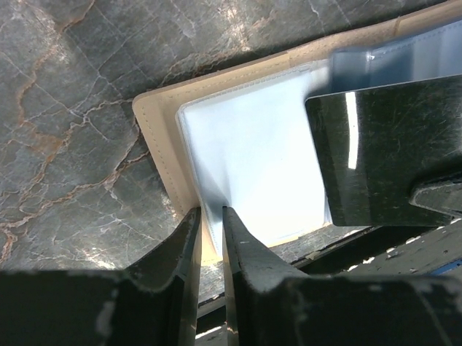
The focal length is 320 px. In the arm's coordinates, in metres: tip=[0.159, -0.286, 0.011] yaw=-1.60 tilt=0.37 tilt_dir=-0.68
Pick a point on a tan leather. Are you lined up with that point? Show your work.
Tan leather: pixel (157, 103)
Spot straight below the gripper: (211, 215)
Offset right in the image ~ -0.020 m
Offset up in the image ~ 0.056 m
Image right, in the arm's axes = (cos(yaw), sin(yaw)) = (cos(-1.60), sin(-1.60)) = (-0.029, -1.000)
Image up, in the arm's axes = (-sin(yaw), cos(yaw)) = (1.000, -0.029)
Move = offset right * image right + offset up * image up = -0.020 * (-0.029, -1.000) + 0.056 * (1.000, -0.029) = (0.057, 0.018) m
Goal = tip + move = (0.159, -0.286) + (0.057, 0.018) = (0.216, -0.268) m
Distance to move = sqrt(0.057**2 + 0.018**2) = 0.060 m
Lined up (within 0.02 m)? 0.060 >= 0.02, so no
